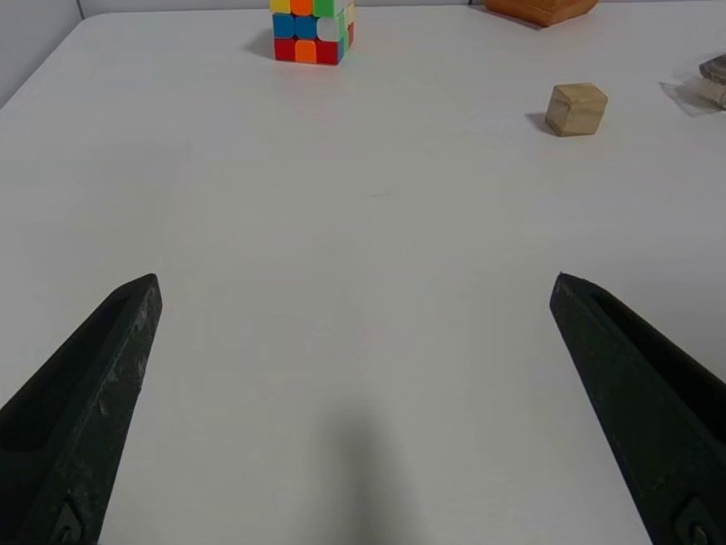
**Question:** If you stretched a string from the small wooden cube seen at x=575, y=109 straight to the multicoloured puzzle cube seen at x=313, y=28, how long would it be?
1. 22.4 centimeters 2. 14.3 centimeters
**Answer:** 1

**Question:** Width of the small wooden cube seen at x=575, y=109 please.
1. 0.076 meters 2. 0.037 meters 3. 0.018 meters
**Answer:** 2

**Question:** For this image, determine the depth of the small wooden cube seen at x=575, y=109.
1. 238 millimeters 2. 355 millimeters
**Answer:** 2

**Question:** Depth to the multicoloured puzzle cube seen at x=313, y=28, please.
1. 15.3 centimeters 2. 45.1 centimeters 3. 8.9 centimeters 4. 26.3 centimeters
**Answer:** 2

